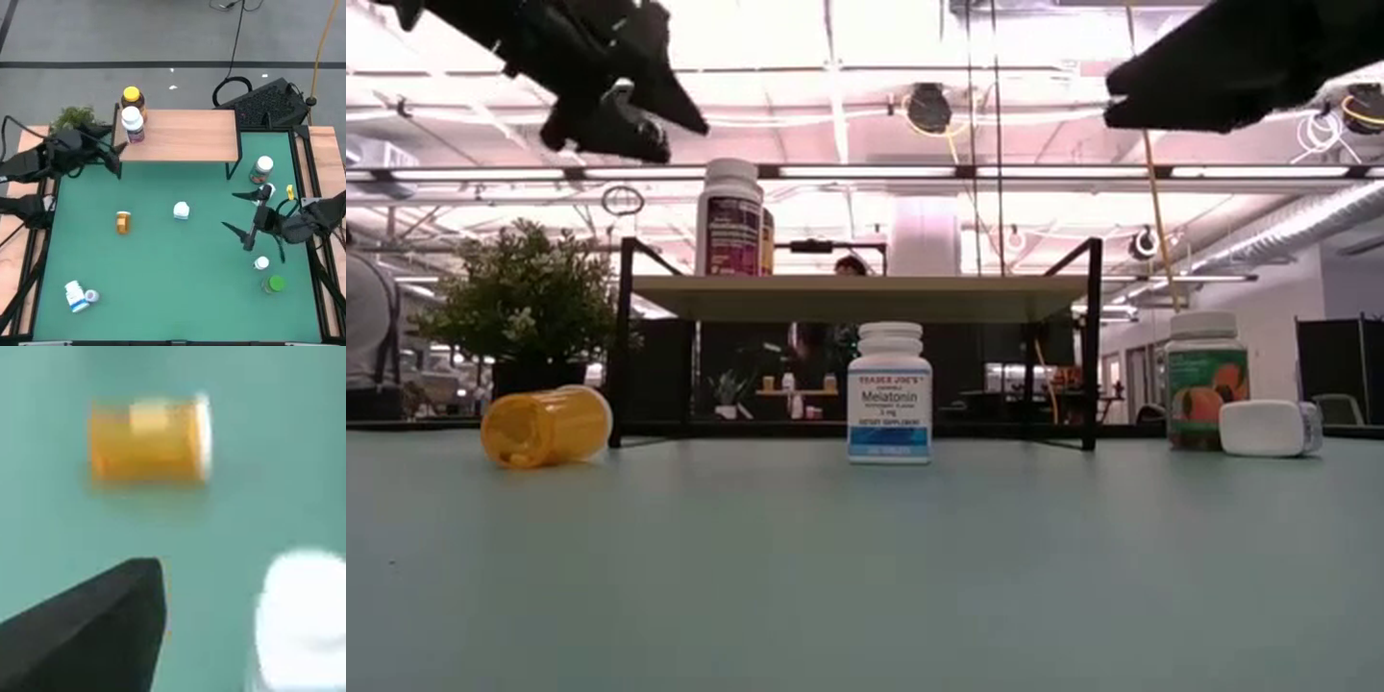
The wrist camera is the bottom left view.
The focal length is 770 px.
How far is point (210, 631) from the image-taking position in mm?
380

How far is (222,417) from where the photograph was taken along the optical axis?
1.726ft

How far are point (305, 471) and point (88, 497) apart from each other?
0.443 ft

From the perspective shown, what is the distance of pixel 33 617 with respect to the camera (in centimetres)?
9.1

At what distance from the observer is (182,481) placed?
0.469 metres

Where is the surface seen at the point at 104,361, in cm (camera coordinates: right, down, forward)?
(-4.6, -11.4, 56.7)

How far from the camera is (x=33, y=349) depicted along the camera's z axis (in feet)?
1.862

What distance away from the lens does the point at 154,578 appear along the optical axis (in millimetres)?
108

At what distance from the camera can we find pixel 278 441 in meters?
0.510

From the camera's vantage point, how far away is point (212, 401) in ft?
1.773

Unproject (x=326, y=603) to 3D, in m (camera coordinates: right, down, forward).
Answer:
(0.057, 0.032, 0.282)

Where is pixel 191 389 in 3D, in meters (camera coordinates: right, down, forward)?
(0.014, -0.092, 0.548)

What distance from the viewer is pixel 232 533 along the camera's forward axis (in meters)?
0.437
